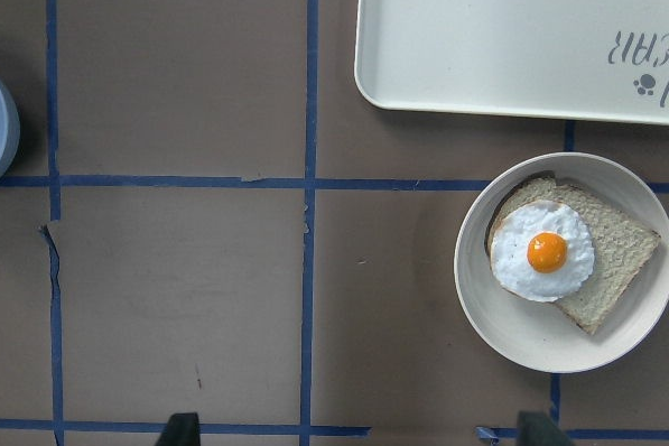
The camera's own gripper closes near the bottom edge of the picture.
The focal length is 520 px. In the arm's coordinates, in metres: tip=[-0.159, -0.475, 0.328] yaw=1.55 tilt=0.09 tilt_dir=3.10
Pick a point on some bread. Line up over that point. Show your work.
Bread: pixel (625, 243)
Where the gripper would land: (329, 290)
Offset right in the picture: about 0.265 m
Offset up in the picture: about 0.041 m
Picture right, in the arm's axes = (cos(yaw), sin(yaw)) = (cos(1.55), sin(1.55)) = (0.021, 1.000)
Picture up, in the arm's axes = (-sin(yaw), cos(yaw)) = (-1.000, 0.021)
Move = offset right * picture right + offset up * picture up = 0.265 * (0.021, 1.000) + 0.041 * (-1.000, 0.021) = (-0.035, 0.266) m
Goal = tip + move = (-0.159, -0.475) + (-0.035, 0.266) = (-0.194, -0.209) m
Distance to move = sqrt((-0.035)^2 + 0.266^2) = 0.268 m
Lined up before the move (within 0.02 m)? 0.268 >= 0.02, so no
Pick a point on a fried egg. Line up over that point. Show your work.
Fried egg: pixel (540, 249)
Where the gripper would land: (329, 290)
Offset right in the picture: about 0.184 m
Offset up in the picture: about 0.037 m
Picture right, in the arm's axes = (cos(yaw), sin(yaw)) = (cos(1.55), sin(1.55)) = (0.021, 1.000)
Picture up, in the arm's axes = (-sin(yaw), cos(yaw)) = (-1.000, 0.021)
Move = offset right * picture right + offset up * picture up = 0.184 * (0.021, 1.000) + 0.037 * (-1.000, 0.021) = (-0.033, 0.185) m
Goal = tip + move = (-0.159, -0.475) + (-0.033, 0.185) = (-0.192, -0.290) m
Distance to move = sqrt((-0.033)^2 + 0.185^2) = 0.188 m
Lined up before the move (within 0.02 m)? 0.188 >= 0.02, so no
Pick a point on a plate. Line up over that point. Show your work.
Plate: pixel (532, 333)
Where the gripper would land: (329, 290)
Offset right in the picture: about 0.191 m
Offset up in the picture: about -0.044 m
Picture right, in the arm's axes = (cos(yaw), sin(yaw)) = (cos(1.55), sin(1.55)) = (0.021, 1.000)
Picture up, in the arm's axes = (-sin(yaw), cos(yaw)) = (-1.000, 0.021)
Move = offset right * picture right + offset up * picture up = 0.191 * (0.021, 1.000) + (-0.044) * (-1.000, 0.021) = (0.048, 0.190) m
Goal = tip + move = (-0.159, -0.475) + (0.048, 0.190) = (-0.111, -0.285) m
Distance to move = sqrt(0.048^2 + 0.190^2) = 0.196 m
Lined up before the move (within 0.02 m)? 0.196 >= 0.02, so no
